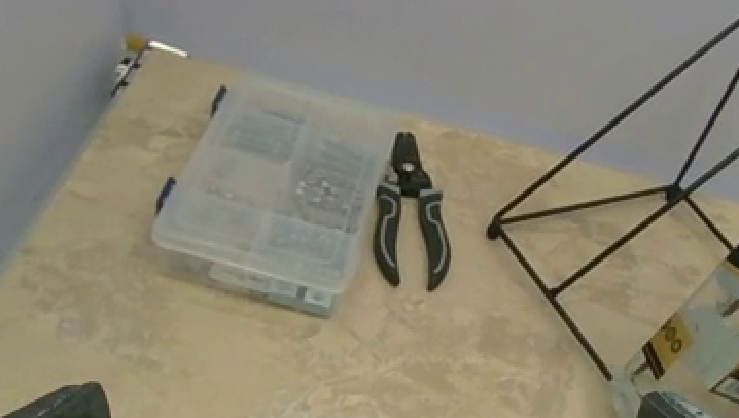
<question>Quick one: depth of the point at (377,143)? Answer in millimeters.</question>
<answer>~716 mm.</answer>
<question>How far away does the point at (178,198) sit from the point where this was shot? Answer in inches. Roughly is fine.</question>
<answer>~24 in.</answer>
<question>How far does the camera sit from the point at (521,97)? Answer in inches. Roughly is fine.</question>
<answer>~31 in.</answer>
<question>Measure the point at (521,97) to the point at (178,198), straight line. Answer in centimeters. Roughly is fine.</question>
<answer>~33 cm.</answer>
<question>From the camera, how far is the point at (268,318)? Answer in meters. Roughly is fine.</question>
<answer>~0.61 m.</answer>
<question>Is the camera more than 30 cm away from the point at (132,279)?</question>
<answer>Yes.</answer>
